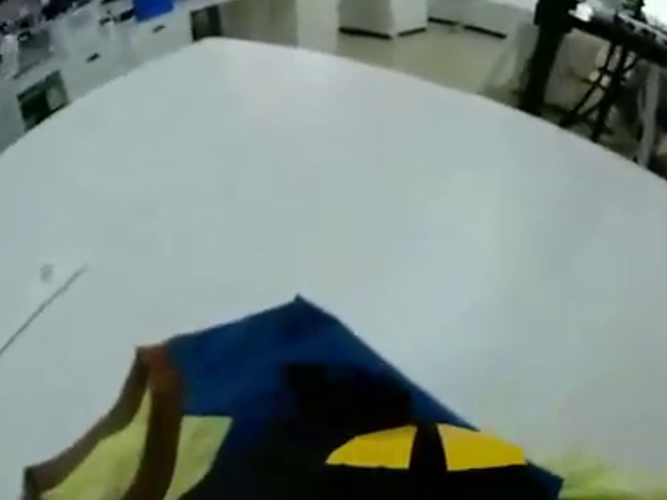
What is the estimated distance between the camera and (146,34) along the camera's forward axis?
1644 millimetres

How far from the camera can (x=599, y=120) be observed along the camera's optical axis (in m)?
1.216

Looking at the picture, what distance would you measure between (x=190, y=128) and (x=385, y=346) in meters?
0.339

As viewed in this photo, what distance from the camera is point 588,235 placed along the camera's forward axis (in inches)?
8.96

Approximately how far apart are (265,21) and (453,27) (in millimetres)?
2557

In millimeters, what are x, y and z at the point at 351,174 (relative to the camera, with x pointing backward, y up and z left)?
(-295, 60, -13)

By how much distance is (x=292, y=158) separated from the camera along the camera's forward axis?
1.050 feet

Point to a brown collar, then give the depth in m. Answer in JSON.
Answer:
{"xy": [139, 428], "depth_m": 0.155}

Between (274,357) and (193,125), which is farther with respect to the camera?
(193,125)

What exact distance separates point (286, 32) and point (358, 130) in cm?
257.7

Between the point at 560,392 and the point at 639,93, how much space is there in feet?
6.029

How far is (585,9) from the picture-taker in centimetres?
34.7

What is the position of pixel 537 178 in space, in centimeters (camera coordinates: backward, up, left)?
(-28.0, 6.5, -17.1)

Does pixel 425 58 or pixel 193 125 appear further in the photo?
pixel 425 58

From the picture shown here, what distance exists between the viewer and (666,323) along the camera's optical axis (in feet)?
0.544

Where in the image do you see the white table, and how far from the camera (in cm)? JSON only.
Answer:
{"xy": [378, 192], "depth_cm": 27.6}

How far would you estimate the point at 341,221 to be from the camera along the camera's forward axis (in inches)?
10.06

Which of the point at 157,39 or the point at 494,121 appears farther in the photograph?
the point at 157,39

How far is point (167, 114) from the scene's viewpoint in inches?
17.14
